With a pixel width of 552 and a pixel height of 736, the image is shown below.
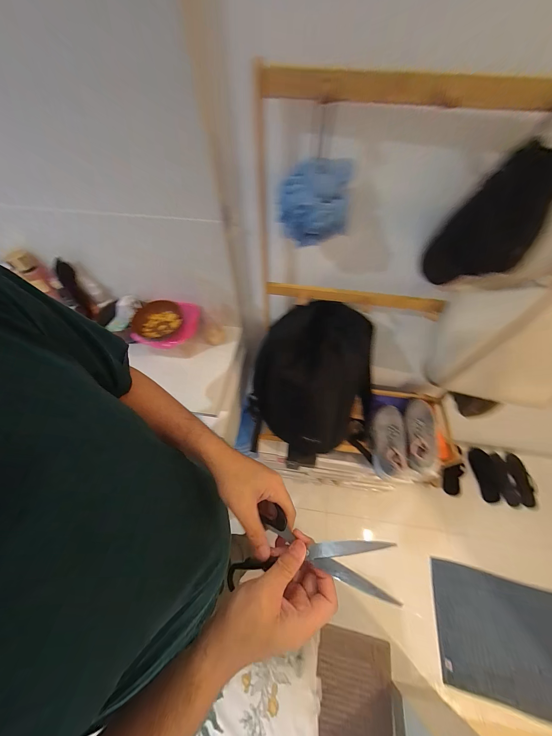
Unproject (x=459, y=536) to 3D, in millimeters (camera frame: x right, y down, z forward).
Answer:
(896, 822, 1208)

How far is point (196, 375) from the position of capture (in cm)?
73.4

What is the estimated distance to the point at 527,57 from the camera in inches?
19.31

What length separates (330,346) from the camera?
2.044 feet

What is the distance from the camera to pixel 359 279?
63.8cm

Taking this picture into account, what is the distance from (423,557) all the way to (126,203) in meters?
1.742

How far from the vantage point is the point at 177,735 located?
21.9cm

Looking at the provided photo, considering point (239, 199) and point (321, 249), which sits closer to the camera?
point (239, 199)

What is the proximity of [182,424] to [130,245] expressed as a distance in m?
0.493

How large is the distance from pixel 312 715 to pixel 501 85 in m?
1.206

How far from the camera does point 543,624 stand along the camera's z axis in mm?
1036

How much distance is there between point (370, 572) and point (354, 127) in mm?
1580

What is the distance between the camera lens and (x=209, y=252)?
600 millimetres

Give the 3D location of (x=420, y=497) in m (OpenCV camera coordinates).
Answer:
(0.754, 0.677, 1.290)

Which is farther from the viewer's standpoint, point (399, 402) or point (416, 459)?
point (399, 402)

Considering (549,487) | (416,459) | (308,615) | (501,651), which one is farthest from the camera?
(549,487)

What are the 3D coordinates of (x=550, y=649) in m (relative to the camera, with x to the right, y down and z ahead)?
(1.100, 1.128, 0.992)

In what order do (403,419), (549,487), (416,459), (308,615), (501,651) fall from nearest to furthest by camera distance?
1. (308,615)
2. (416,459)
3. (403,419)
4. (501,651)
5. (549,487)

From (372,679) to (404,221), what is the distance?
159.5cm

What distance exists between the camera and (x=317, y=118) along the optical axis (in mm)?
384

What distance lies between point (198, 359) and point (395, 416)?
0.711m

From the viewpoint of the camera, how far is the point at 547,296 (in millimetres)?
434

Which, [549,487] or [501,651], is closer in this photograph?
[501,651]
